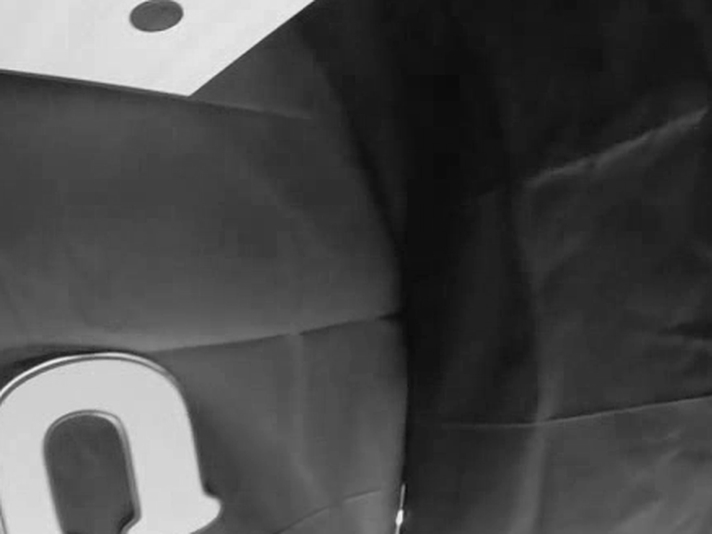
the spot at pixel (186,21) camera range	47.1 cm
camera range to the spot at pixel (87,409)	54.8 cm
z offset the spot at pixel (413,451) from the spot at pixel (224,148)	25.6 cm
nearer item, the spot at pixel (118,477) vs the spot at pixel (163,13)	The spot at pixel (163,13)
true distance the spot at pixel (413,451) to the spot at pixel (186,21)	93.8 cm
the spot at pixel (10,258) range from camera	48.8 cm
